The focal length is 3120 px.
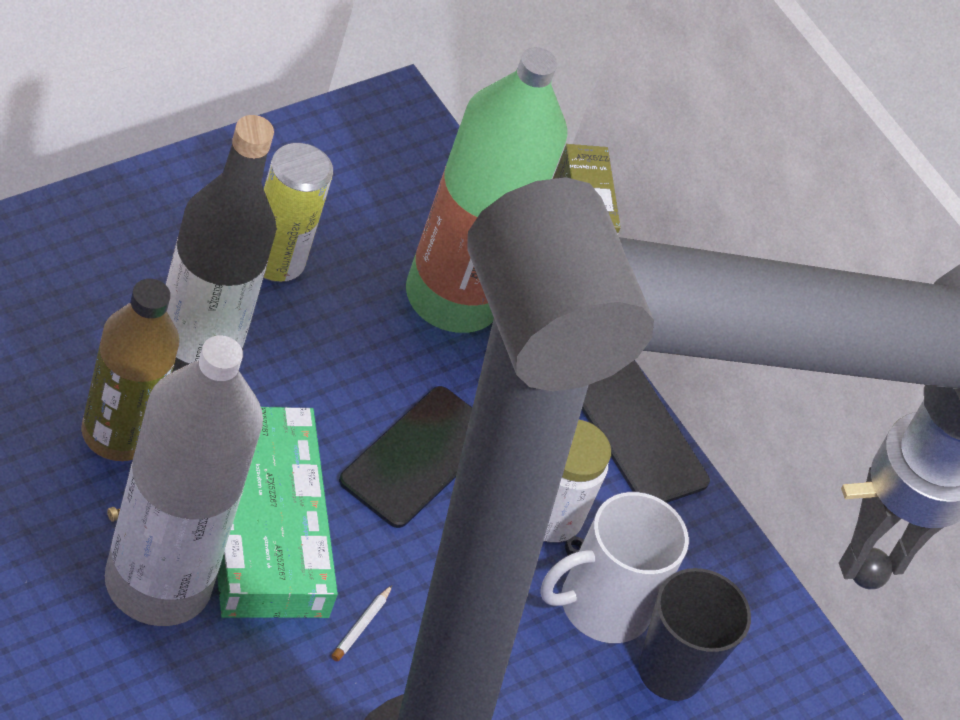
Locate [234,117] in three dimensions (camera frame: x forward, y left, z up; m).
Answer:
(3.056, 0.240, 0.238)

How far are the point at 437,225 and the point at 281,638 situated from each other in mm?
394

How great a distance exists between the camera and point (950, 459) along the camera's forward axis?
2.148 meters

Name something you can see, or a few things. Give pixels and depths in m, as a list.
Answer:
- bottle (223, 247): 2.498 m
- mug (619, 567): 2.512 m

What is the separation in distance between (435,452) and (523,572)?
59.2 cm

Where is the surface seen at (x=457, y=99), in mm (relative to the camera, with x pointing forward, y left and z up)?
(3870, 28, 323)

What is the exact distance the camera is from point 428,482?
2.638 meters

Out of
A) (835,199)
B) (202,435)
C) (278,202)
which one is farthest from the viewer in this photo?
(835,199)

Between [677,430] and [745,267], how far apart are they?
0.826 m

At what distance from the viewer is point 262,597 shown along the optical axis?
2503 millimetres

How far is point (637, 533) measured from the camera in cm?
259.7

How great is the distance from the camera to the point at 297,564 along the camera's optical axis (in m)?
2.523

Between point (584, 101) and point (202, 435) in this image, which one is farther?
point (584, 101)

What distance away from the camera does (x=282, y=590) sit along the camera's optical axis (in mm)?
2504

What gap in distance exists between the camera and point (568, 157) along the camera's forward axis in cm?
266.0

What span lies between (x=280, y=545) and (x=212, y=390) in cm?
26.8

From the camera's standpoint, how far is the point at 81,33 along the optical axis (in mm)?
2801
